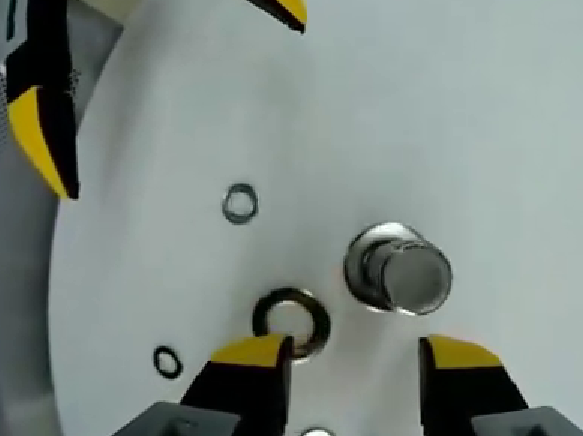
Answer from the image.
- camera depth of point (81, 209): 17.1 cm
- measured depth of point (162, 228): 15.8 cm
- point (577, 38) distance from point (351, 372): 25.6 cm
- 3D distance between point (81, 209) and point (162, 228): 6.9 cm
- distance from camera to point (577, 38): 12.3 cm
